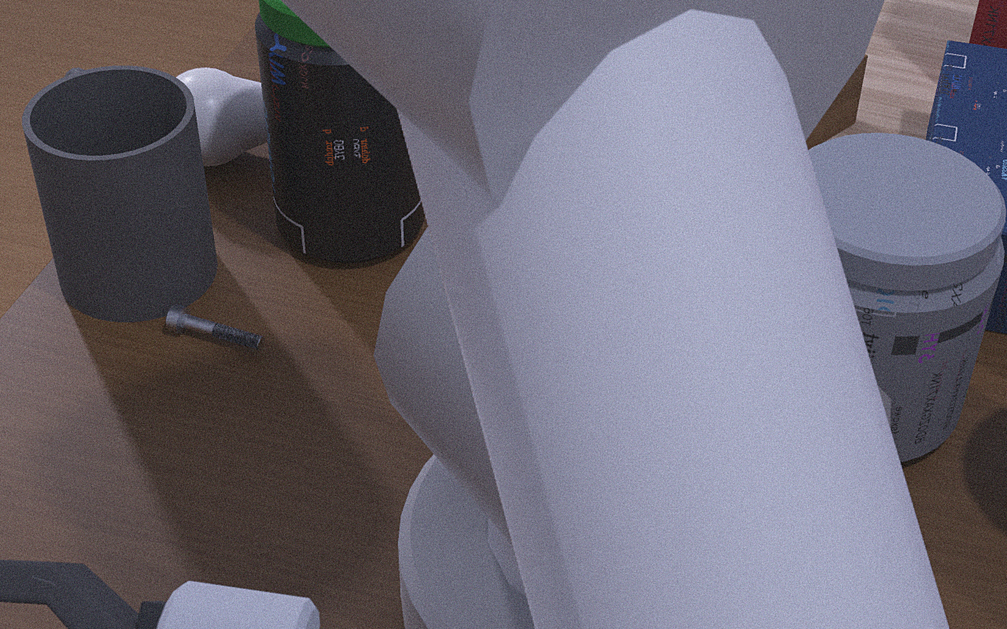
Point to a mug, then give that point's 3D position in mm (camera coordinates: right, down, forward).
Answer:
(125, 202), at (-146, -43, 600)

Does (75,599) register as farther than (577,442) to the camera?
Yes

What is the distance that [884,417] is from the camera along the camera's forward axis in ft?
1.054

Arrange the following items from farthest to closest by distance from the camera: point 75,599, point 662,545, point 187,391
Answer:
point 187,391, point 75,599, point 662,545

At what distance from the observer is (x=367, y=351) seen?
2.057 ft

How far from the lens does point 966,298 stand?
529 millimetres

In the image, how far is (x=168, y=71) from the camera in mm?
2168

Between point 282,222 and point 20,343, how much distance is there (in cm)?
11.9

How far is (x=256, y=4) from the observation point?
7.571 feet

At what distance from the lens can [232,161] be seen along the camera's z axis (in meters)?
0.725

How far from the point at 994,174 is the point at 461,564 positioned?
28.9 cm

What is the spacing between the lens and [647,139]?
0.296 metres

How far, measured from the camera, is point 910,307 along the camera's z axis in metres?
0.525

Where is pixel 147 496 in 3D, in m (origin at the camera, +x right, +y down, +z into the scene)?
(-0.130, 0.067, 0.567)

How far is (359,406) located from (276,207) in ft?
0.366

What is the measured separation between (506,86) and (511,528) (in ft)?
0.300

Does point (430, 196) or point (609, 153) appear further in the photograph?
point (430, 196)

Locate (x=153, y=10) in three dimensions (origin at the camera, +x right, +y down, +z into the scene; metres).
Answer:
(-0.517, -0.449, 2.291)
